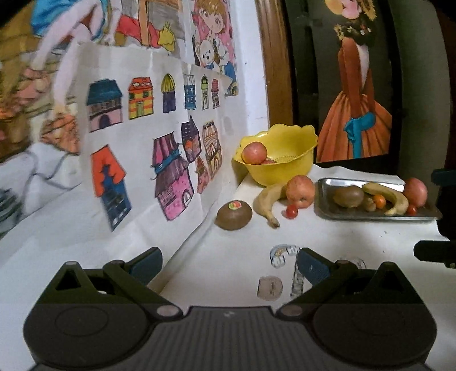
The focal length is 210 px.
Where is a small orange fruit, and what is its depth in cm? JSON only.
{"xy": [380, 200], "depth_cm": 36.9}
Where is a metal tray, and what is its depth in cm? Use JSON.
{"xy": [370, 215], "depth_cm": 34.8}
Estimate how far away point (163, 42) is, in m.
0.218
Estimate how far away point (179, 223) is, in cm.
29.2
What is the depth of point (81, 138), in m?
0.144
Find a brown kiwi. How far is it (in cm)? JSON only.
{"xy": [234, 215], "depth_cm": 35.7}
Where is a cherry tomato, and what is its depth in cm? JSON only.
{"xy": [291, 211], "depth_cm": 39.0}
